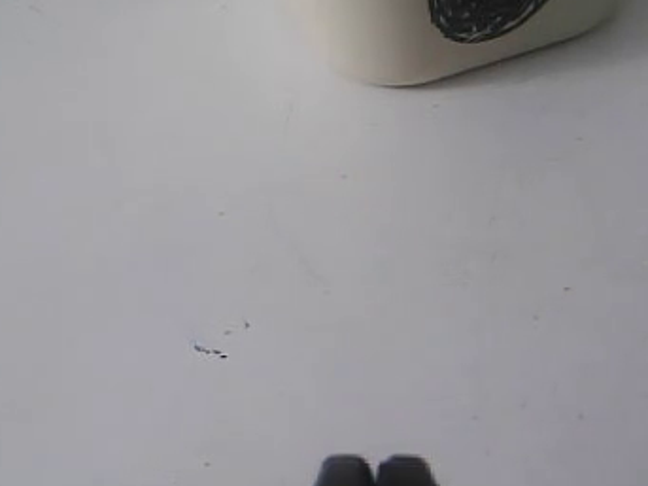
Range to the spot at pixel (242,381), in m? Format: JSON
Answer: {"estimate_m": 0.300}
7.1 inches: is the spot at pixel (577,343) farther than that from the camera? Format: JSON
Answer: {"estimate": true}
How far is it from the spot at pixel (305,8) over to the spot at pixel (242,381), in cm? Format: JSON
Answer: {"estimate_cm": 19.8}
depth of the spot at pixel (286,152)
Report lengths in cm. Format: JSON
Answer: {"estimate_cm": 40.1}
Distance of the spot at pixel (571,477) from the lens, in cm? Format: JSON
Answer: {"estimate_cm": 25.5}
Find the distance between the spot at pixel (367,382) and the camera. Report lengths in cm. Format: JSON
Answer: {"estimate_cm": 29.2}
